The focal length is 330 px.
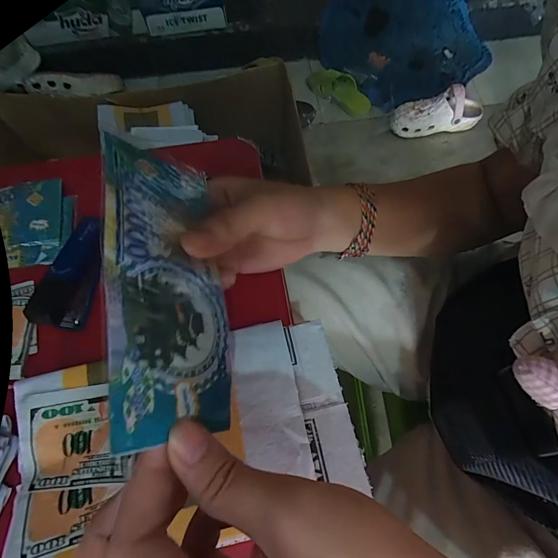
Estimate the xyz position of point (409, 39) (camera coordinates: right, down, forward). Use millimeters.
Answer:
(413, -758, 1048)

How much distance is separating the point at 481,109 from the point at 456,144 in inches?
5.57

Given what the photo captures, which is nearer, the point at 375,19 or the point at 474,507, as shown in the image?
the point at 474,507

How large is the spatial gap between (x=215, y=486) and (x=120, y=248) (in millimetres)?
102

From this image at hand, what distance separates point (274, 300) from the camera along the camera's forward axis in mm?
261

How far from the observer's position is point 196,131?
627mm

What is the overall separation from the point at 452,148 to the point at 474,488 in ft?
2.983

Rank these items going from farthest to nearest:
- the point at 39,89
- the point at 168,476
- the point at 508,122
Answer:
1. the point at 39,89
2. the point at 508,122
3. the point at 168,476

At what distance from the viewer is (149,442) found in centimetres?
11.4

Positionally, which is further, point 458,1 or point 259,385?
point 458,1

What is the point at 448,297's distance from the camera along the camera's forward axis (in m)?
0.343

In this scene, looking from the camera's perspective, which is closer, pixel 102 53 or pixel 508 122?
pixel 508 122

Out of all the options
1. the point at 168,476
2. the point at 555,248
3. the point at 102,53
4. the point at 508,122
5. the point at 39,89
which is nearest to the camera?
the point at 168,476

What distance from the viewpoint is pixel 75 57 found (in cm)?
99.9

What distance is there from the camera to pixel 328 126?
39.48 inches

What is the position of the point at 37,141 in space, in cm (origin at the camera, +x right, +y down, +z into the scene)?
(-58.6, -33.3, 80.4)

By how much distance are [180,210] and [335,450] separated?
0.579ft

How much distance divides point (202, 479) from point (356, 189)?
22.4 centimetres

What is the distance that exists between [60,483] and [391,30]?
4.311 ft

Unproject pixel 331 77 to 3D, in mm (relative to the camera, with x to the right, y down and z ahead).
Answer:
(159, -611, 1003)

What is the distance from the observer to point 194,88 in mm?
731

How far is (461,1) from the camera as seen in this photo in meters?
1.033

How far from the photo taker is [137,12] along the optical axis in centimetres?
92.5
